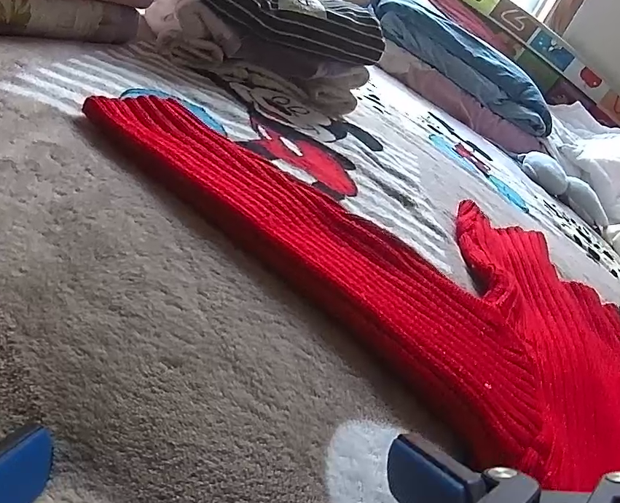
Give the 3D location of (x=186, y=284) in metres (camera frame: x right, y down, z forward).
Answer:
(-0.048, 0.013, 0.209)

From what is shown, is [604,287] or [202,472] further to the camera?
[604,287]

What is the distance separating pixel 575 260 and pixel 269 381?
25.90 inches

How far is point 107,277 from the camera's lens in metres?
0.19

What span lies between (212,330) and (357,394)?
0.06 m

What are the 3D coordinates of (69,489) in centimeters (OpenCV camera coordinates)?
(-6.0, 6.0, 11.9)

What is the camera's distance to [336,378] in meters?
0.21

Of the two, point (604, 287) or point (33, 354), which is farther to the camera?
point (604, 287)

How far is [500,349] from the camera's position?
0.27 m

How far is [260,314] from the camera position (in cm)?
21.9

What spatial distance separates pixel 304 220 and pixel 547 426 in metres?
0.16

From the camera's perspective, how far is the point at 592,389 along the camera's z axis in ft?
1.02

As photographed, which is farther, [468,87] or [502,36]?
[502,36]

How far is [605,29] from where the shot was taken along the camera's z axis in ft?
5.51

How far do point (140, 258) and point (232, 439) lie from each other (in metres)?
0.08

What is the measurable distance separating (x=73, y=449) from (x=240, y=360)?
74 mm

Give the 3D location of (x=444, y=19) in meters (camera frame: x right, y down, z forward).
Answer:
(0.377, -0.627, 1.345)

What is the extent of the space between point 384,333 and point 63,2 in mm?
352

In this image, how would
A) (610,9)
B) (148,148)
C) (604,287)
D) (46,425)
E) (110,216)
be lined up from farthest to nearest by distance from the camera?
(610,9) > (604,287) > (148,148) > (110,216) > (46,425)

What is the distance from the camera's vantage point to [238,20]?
46.7 cm

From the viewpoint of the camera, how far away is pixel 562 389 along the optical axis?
11.18 inches

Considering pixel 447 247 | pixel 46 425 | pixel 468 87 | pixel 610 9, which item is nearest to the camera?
pixel 46 425

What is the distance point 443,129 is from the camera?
97.7cm
